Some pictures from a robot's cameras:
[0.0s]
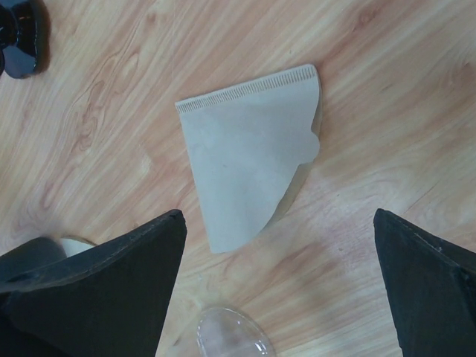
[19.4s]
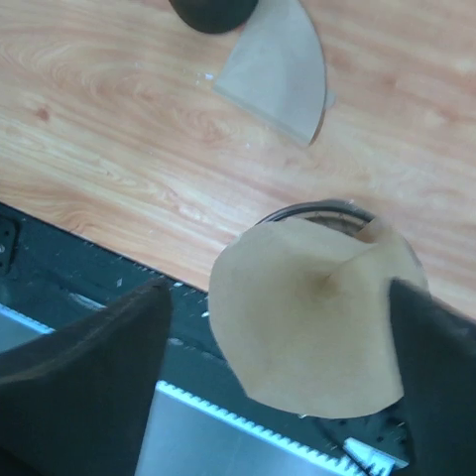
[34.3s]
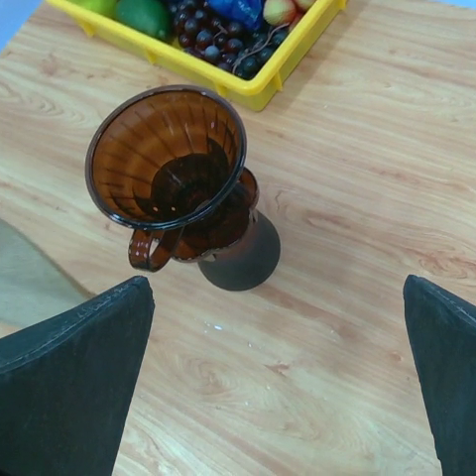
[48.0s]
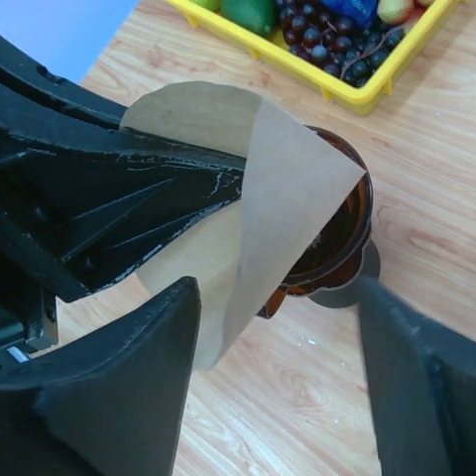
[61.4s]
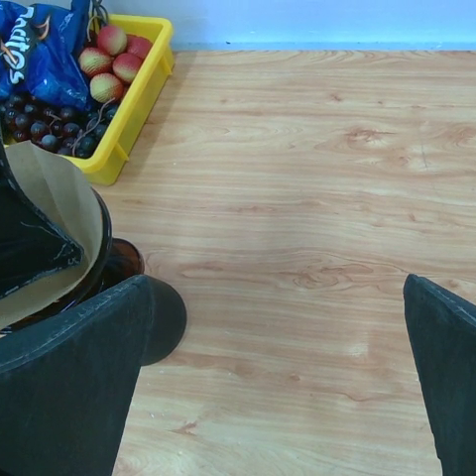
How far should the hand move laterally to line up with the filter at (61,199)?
0.132 meters left
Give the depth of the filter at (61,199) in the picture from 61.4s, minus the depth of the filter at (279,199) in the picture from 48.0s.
0.128 meters
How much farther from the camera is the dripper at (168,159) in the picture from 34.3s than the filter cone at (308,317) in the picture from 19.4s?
0.102 meters
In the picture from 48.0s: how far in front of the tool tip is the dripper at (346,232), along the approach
about 0.080 meters
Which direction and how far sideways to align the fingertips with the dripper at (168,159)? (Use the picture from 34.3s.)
0.078 meters left
